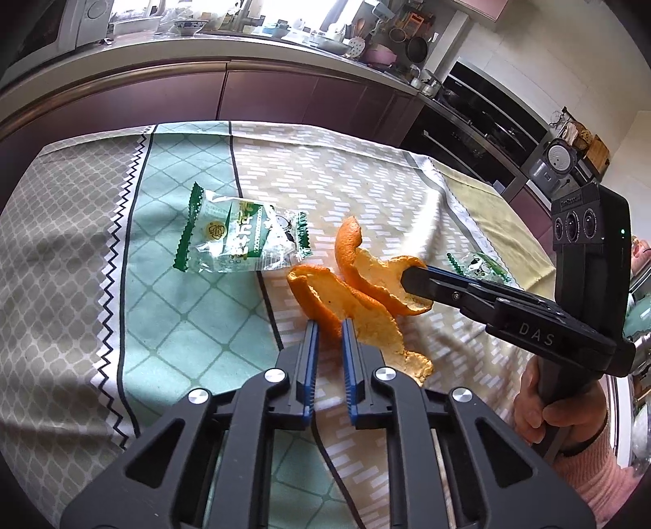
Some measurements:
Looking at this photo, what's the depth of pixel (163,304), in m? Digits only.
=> 0.109
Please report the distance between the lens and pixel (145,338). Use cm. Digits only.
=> 9.5
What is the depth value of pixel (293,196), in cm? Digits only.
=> 20.3
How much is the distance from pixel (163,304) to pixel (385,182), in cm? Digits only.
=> 26.6
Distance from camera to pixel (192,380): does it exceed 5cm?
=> Yes
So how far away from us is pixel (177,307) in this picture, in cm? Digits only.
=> 11.2
